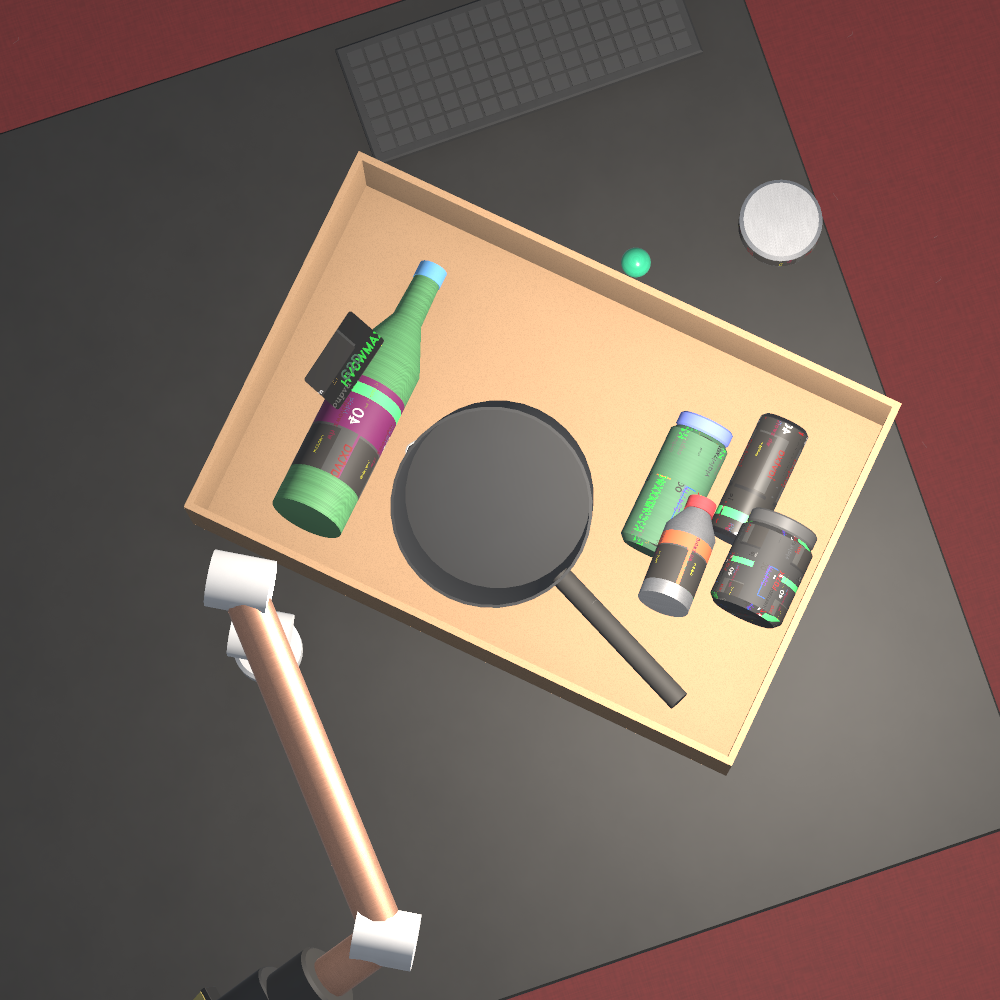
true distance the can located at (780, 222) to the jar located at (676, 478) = 0.29m
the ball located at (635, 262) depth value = 4.35m
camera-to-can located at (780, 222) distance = 4.36m
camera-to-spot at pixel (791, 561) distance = 4.23m
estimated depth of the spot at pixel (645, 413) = 4.36m
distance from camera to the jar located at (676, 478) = 4.29m
